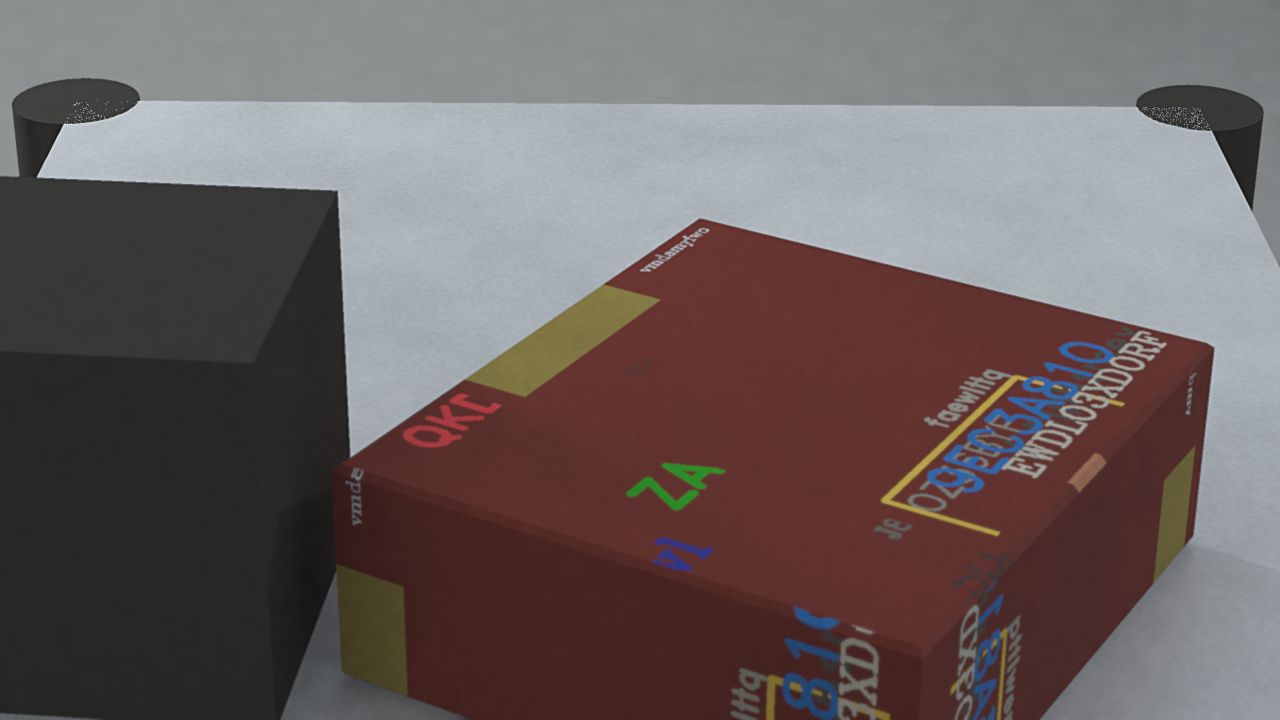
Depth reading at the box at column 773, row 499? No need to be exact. 29 centimeters
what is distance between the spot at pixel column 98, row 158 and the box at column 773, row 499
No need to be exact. 19 centimeters
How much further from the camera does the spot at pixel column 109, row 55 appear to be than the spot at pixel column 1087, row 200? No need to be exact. 309 centimeters
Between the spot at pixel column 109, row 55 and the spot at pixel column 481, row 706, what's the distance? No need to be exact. 332 centimeters
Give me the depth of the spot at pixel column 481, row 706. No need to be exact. 30 centimeters
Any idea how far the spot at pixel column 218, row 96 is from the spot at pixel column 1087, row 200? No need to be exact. 304 centimeters
